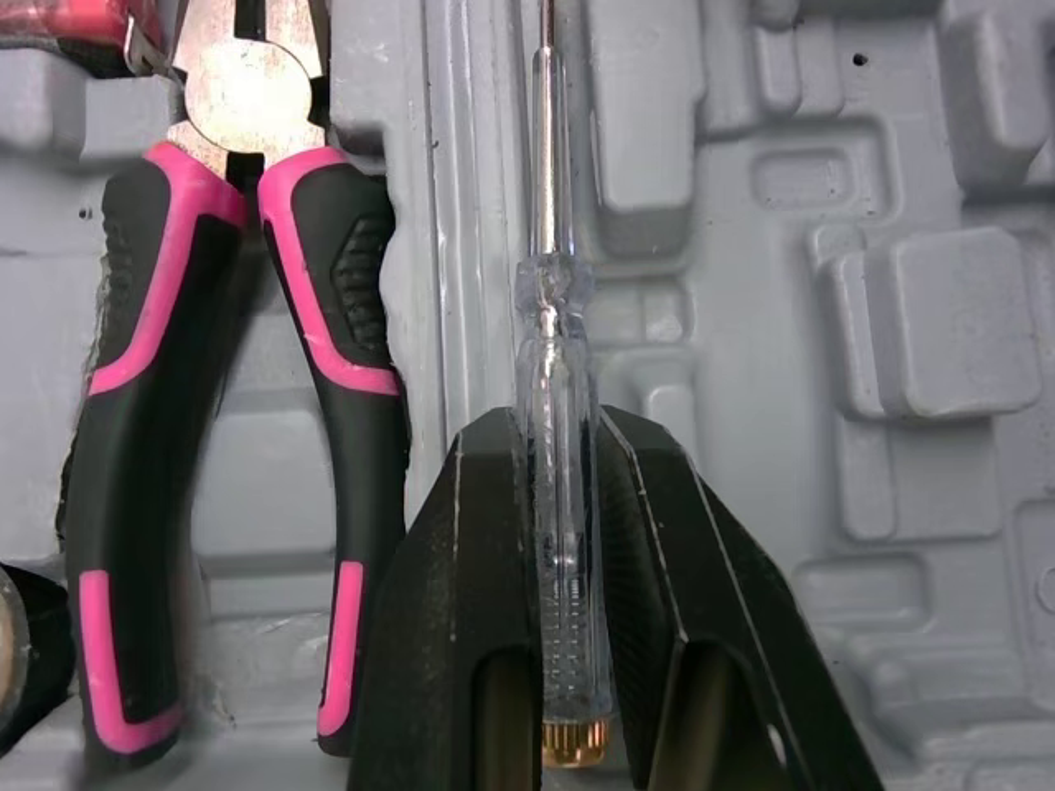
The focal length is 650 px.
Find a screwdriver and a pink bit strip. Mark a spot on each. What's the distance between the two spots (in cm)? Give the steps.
Screwdriver: pixel (554, 279), depth ~ 10.5 cm
Pink bit strip: pixel (284, 177), depth ~ 11.2 cm
Offset in the image plane ~ 5.0 cm
Depth offset = 11.2 - 10.5 = 0.7 cm
Total distance = sqrt(offset in the image plane**2 + depth offset**2) = sqrt(5.0**2 + 0.7**2) = 5.0 cm
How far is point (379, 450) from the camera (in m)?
0.11
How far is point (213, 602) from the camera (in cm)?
12.3
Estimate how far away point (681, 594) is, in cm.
6.1
